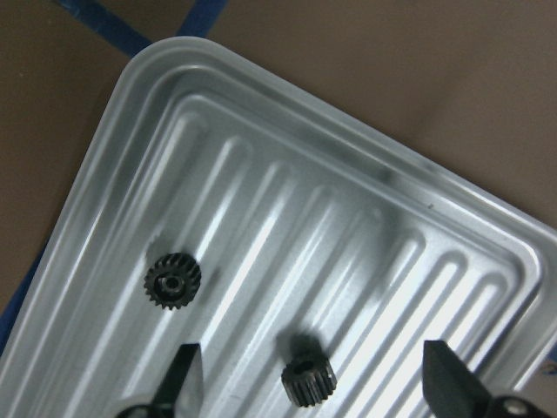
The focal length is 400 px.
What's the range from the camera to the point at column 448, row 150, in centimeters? Roughly 16.4 cm.
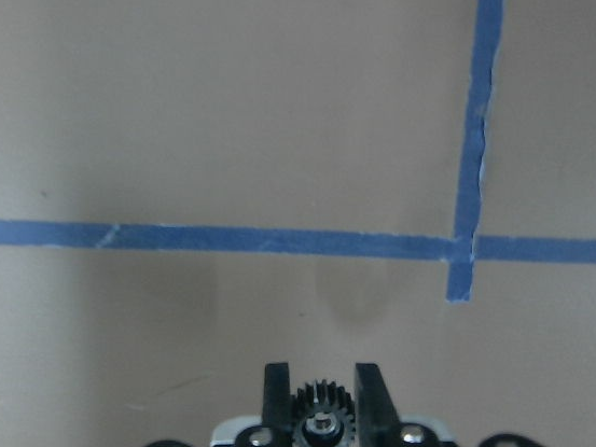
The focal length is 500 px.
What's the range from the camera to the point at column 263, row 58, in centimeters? Roughly 18.2 cm.
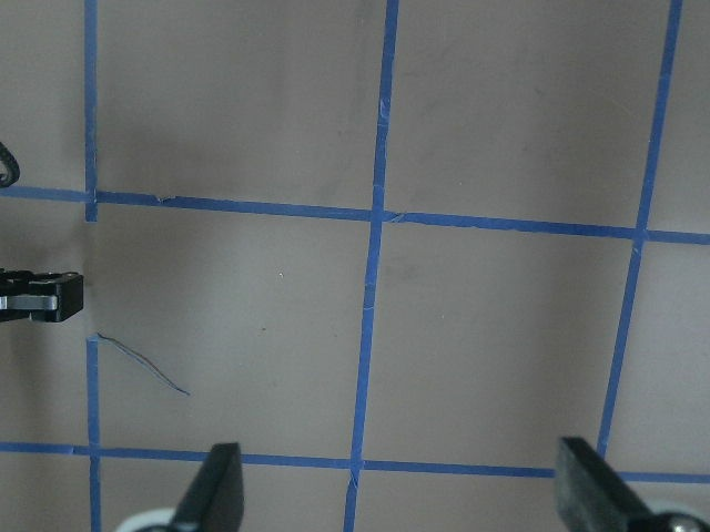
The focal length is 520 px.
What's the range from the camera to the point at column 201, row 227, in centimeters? Roughly 45.0 cm.
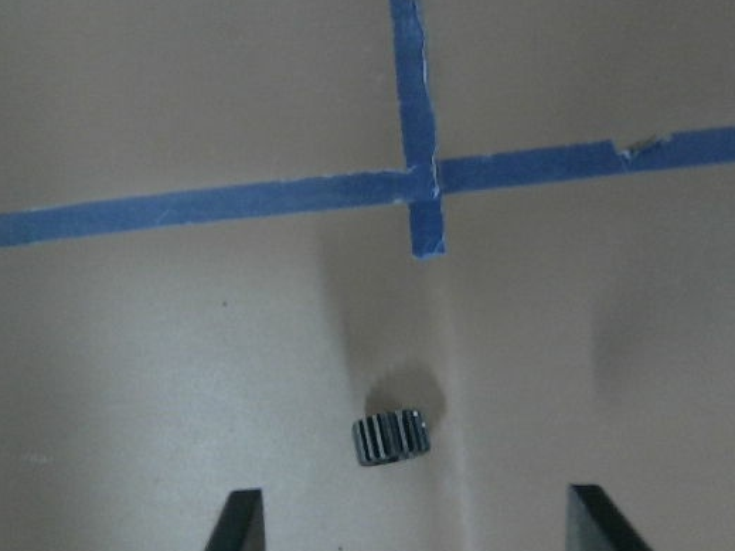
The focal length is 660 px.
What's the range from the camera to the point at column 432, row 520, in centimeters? Roughly 20.5 cm.
